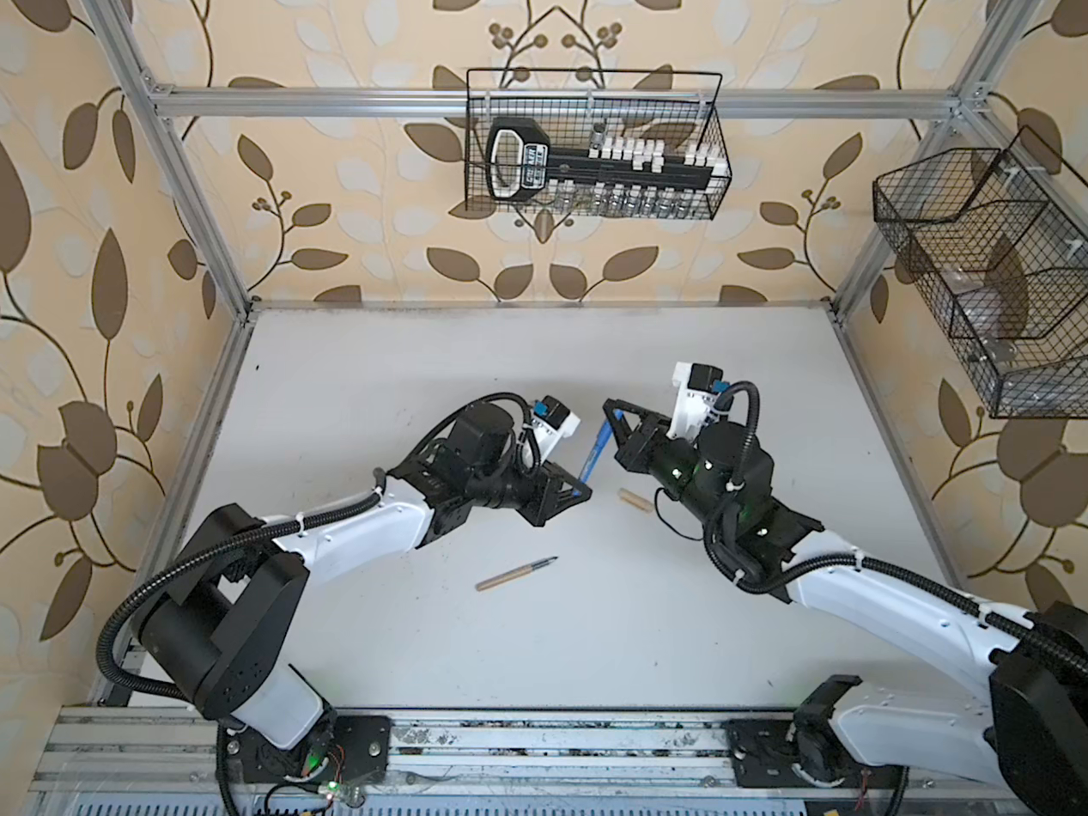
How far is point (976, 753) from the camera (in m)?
0.488
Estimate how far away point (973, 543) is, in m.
0.934
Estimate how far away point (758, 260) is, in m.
1.182
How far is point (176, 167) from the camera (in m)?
1.005
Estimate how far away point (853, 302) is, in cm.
121.4
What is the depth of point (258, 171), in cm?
104.4
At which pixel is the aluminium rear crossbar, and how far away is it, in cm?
(641, 103), 91.6 cm
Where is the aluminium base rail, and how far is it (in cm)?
(84, 751), 76.4 cm
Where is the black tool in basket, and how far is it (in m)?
(523, 161), 0.847 m
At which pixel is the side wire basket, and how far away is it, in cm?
(1057, 308), 73.4 cm
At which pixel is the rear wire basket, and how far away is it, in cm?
(589, 143), 82.2 cm
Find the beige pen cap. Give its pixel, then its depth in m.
(645, 505), 0.950 m
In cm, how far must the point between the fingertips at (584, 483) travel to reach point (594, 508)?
3.4
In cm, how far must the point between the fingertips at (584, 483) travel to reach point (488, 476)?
17.6
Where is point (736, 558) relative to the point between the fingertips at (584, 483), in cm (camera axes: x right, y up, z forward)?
12.2, -3.7, -20.5
